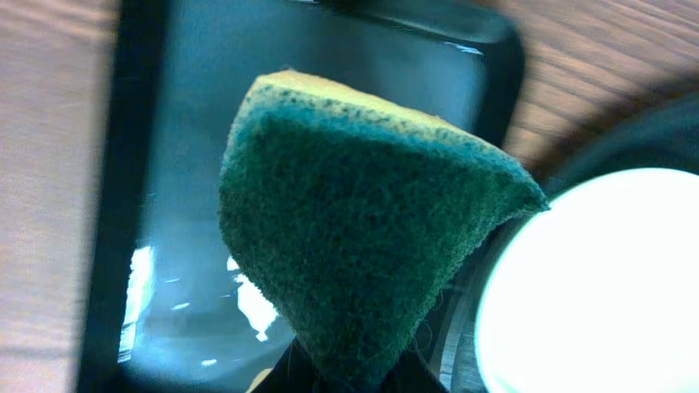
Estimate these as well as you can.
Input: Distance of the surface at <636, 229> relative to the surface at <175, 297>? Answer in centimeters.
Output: 29.3 cm
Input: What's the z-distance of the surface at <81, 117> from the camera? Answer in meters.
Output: 0.195 m
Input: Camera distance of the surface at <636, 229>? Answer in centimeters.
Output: 22.4 cm
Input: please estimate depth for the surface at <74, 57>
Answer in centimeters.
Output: 18.8 cm
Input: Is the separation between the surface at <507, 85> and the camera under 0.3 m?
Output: Yes
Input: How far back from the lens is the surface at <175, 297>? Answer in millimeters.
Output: 217 mm
